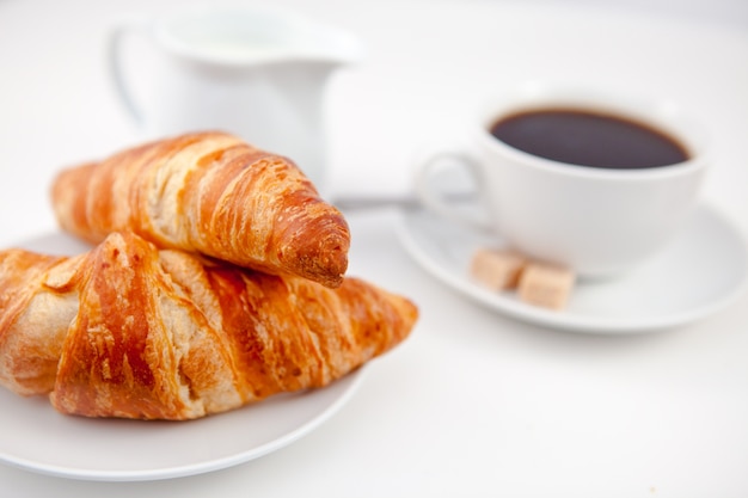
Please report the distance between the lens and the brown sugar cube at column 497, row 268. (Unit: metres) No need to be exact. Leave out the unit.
0.53
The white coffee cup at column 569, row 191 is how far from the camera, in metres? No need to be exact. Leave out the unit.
0.51
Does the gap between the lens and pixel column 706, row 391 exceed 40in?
no
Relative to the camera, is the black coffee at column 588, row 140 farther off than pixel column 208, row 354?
yes
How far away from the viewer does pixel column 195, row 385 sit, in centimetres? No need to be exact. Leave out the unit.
43
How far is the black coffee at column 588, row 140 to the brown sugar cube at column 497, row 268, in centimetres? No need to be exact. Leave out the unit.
7
